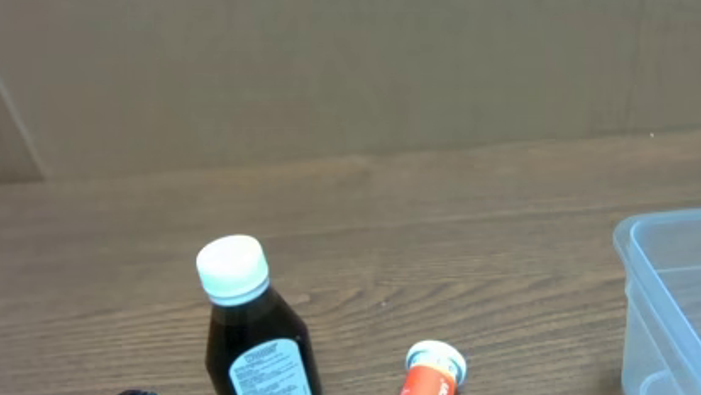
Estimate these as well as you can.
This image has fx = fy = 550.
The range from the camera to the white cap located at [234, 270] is 251 millimeters.
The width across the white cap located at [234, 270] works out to 29 millimeters.
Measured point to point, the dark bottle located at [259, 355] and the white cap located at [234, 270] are 45 millimeters apart.
